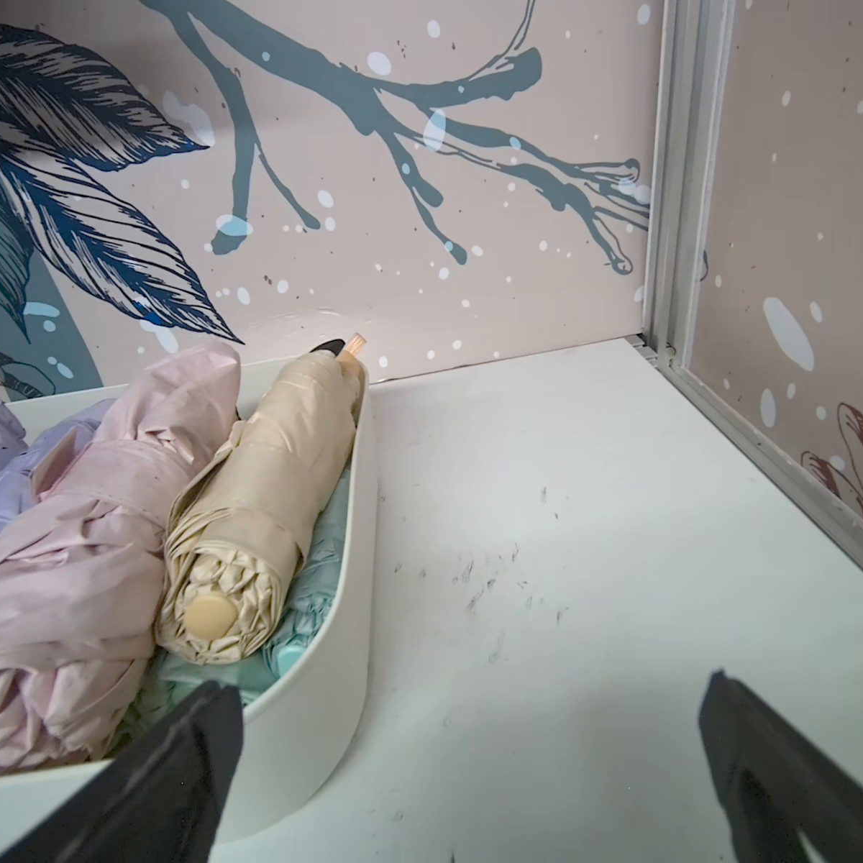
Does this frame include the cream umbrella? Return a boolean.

True

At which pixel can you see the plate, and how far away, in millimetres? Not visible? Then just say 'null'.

null

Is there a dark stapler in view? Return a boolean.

False

